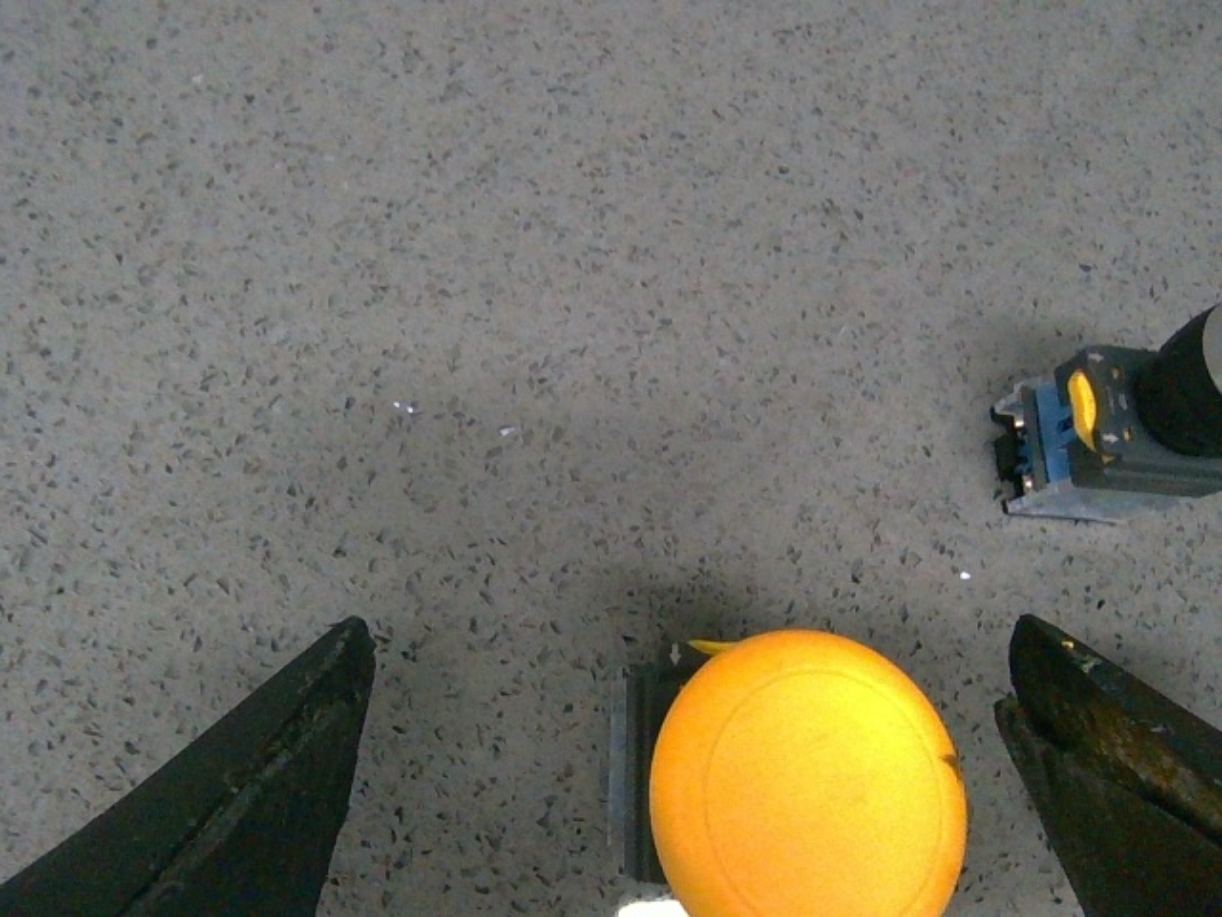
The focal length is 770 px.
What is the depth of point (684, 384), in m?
0.187
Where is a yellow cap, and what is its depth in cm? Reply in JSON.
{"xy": [808, 797], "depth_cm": 8.3}
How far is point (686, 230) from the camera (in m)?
0.202
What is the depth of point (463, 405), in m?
0.177
